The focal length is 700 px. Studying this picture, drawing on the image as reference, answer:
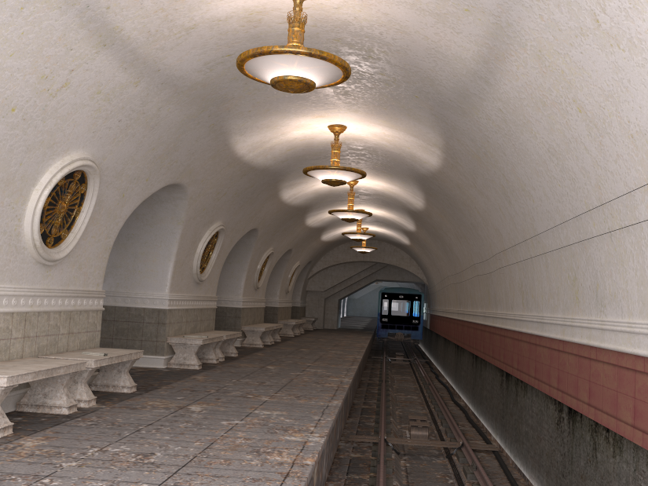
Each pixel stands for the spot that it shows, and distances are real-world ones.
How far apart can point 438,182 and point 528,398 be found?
4.26 meters

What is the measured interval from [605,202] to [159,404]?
5112 millimetres

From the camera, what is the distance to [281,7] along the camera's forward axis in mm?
6632

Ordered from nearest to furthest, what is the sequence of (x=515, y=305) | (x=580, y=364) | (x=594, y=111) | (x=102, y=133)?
(x=594, y=111), (x=580, y=364), (x=102, y=133), (x=515, y=305)

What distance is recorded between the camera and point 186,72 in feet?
24.8

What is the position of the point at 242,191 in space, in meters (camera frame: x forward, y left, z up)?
(13.09, 1.52, 0.97)

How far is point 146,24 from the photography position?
248 inches

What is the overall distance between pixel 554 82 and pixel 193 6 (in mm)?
3226

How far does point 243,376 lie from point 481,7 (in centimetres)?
725

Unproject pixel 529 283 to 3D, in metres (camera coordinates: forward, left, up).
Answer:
(9.32, -2.77, -0.55)

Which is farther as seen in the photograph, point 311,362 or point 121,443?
point 311,362

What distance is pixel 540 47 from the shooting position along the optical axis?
5248 millimetres

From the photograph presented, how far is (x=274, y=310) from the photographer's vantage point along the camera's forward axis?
2358 centimetres

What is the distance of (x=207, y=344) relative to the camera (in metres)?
12.9

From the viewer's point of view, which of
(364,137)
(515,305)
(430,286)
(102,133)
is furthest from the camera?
(430,286)

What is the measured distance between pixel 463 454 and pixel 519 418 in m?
1.01

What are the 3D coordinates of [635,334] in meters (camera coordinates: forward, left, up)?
(5.35, -2.42, -0.72)

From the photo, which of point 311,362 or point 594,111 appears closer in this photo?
point 594,111

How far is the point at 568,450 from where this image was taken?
295 inches

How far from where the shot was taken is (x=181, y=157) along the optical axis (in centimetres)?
962

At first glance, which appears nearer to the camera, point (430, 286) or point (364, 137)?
point (364, 137)

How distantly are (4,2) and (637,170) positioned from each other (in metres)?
4.63

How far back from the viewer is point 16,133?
20.2 feet
